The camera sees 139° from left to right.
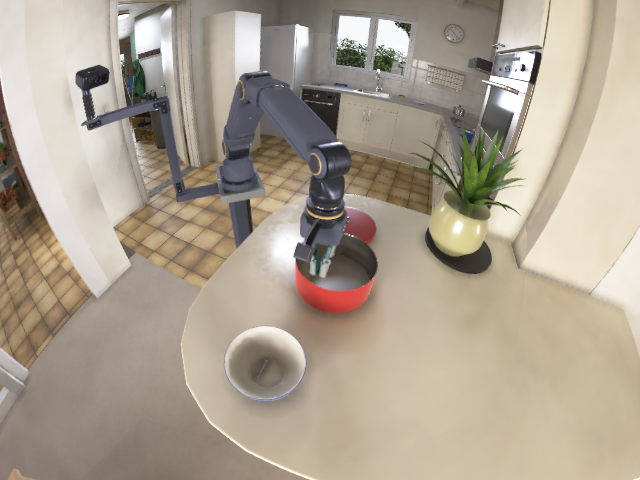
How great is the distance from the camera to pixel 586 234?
1.852ft

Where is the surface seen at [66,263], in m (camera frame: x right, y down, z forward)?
(-2.428, 0.225, 1.678)

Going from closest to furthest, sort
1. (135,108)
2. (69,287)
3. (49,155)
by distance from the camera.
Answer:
(135,108)
(49,155)
(69,287)

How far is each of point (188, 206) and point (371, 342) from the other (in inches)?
97.29

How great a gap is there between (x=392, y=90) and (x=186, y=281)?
377.6 cm

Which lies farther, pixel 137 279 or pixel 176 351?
pixel 137 279

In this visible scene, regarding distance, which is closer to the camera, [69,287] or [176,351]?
[176,351]

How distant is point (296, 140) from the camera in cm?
37.6

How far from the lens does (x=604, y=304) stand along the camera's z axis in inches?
23.91

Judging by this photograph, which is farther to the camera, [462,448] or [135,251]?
[135,251]

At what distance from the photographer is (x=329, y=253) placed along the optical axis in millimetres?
479

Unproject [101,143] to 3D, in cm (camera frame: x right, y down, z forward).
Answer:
(-199.6, -88.2, 170.3)

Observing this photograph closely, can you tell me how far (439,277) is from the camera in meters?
0.703

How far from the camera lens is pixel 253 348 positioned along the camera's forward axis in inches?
19.13

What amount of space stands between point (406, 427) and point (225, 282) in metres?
0.537

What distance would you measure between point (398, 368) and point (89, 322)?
2.047 metres

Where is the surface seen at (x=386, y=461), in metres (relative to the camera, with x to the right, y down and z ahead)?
(0.119, 0.398, 0.344)

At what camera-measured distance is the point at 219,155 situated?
3.238 meters

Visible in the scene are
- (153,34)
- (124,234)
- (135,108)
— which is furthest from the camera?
(153,34)

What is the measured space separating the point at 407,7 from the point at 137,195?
14.148 feet

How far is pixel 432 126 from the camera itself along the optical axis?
311.2 centimetres

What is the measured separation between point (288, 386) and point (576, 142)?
39.56 inches

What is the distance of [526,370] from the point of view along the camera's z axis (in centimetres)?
46.4
